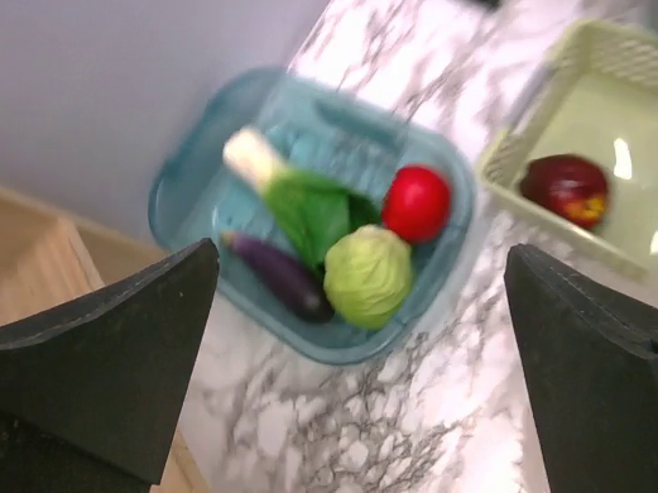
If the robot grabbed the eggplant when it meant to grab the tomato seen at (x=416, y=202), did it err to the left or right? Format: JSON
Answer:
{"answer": "left"}
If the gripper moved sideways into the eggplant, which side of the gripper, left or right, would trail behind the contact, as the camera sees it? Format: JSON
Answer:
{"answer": "right"}
